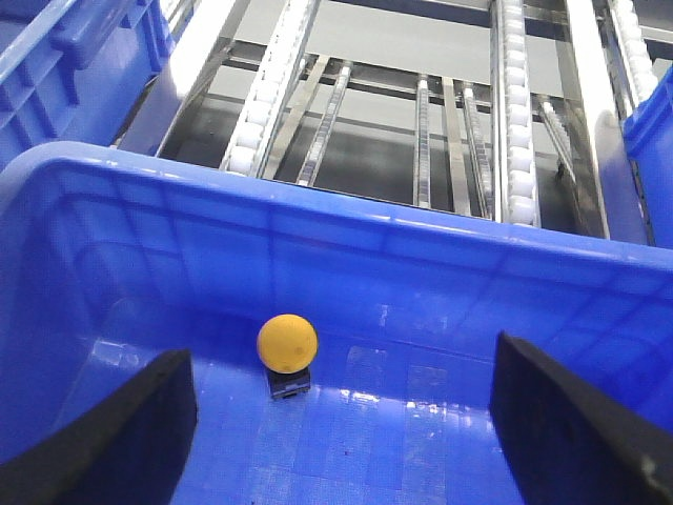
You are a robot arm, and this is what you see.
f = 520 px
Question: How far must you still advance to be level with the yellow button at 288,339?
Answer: 7.5 inches

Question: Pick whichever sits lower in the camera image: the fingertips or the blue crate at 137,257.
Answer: the fingertips

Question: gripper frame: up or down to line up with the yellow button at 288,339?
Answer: down

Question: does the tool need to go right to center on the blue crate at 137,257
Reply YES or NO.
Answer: NO

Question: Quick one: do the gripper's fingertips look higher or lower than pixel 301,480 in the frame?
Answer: higher

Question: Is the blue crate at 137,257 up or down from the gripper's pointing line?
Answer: down

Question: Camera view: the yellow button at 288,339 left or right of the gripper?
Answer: left

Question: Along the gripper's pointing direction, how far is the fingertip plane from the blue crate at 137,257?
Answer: 9.5 inches

